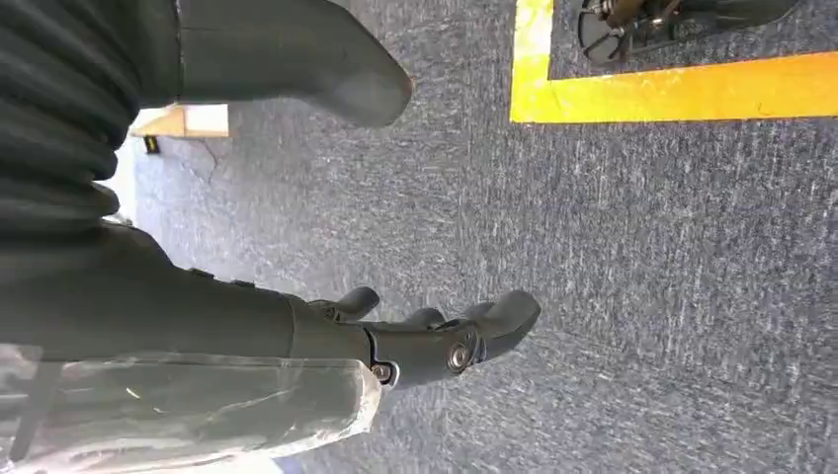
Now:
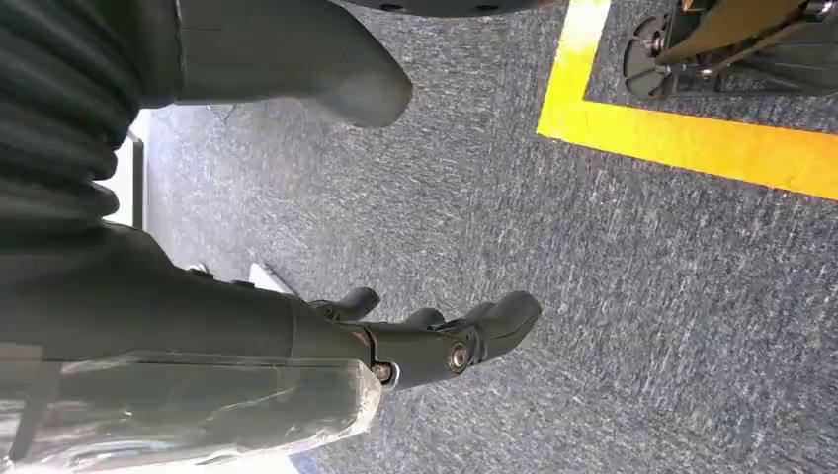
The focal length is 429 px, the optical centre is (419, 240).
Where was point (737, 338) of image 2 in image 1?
[748, 274]
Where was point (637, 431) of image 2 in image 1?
[671, 394]
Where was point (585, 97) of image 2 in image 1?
[549, 77]
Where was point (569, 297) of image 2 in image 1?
[574, 273]
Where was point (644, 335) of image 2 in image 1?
[656, 293]
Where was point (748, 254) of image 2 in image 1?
[738, 188]
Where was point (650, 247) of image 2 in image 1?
[642, 204]
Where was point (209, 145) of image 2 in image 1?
[197, 208]
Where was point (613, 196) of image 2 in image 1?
[595, 163]
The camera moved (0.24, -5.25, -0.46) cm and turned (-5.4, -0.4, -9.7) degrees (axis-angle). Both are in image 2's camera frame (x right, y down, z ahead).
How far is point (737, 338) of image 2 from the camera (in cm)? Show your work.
Same point in image 1: (748, 274)
Lens distortion: small
With the camera's turn undone = (748, 274) rotated by (5.4, 0.4, 9.7) degrees = (743, 289)
Shift in y = 289 − 338 = -49 px
Pixels from centre = 289 − 240 = 49 px
Depth = (focal length × move down − pixels from centre × move ahead) ÷ shift = (429 × (-5.25) − 49 × (-0.46)) ÷ (-49) = (-2252.25 − (-22.54)) ÷ (-49) = -2229.71 ÷ (-49) = 45.5 cm
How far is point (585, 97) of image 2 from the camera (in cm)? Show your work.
Same point in image 1: (549, 77)
Lens distortion: small
With the camera's turn undone = (549, 77) rotated by (5.4, 0.4, 9.7) degrees = (588, 55)
Shift in y = 55 − 97 = -42 px
Pixels from centre = 55 − 240 = -185 px
Depth = (focal length × move down − pixels from centre × move ahead) ÷ shift = (429 × (-5.25) − (-185) × (-0.46)) ÷ (-42) = (-2252.25 − 85.1) ÷ (-42) = -2337.35 ÷ (-42) = 55.7 cm
